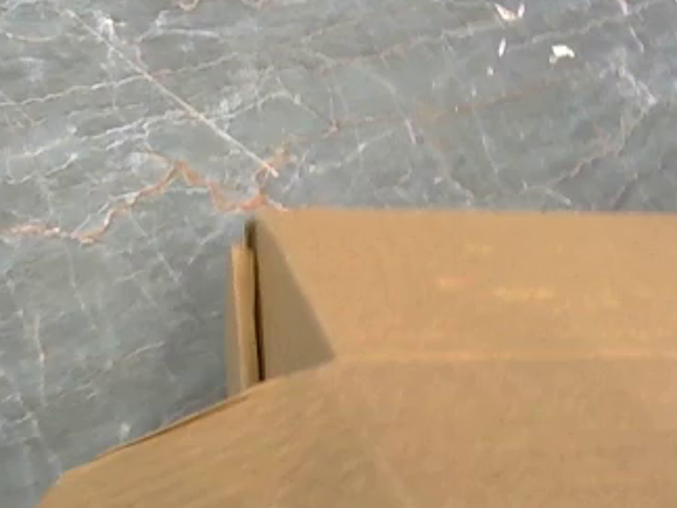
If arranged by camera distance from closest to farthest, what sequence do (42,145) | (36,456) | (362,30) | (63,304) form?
(36,456)
(63,304)
(42,145)
(362,30)

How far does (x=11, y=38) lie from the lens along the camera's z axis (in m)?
0.269

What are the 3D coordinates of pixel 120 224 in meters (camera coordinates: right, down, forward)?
(-0.064, -0.008, 0.241)

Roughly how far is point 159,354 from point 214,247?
3.7 cm

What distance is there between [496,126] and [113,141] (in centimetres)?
12.7

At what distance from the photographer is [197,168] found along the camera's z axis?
25.6cm

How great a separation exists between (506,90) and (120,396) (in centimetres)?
17.0

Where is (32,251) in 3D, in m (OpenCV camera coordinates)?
(-0.087, 0.000, 0.231)

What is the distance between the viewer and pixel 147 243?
9.41 inches

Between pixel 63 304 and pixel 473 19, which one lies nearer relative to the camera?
pixel 63 304

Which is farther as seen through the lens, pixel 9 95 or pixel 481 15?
pixel 481 15

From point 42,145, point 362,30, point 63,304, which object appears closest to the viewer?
point 63,304

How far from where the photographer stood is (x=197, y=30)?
11.17 inches

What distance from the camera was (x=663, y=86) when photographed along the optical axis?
1.015 ft

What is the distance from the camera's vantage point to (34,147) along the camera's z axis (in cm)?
24.9

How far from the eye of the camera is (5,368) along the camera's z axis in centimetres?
21.2

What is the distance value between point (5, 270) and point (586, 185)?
0.608ft

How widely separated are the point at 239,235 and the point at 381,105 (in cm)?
7.2

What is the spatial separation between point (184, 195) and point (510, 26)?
14.2cm

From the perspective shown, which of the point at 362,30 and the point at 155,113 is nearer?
the point at 155,113

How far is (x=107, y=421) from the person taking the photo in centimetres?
21.0

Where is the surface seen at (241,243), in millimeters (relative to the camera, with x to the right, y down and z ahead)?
(-26, -2, 216)

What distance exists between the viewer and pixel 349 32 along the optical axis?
0.969 ft
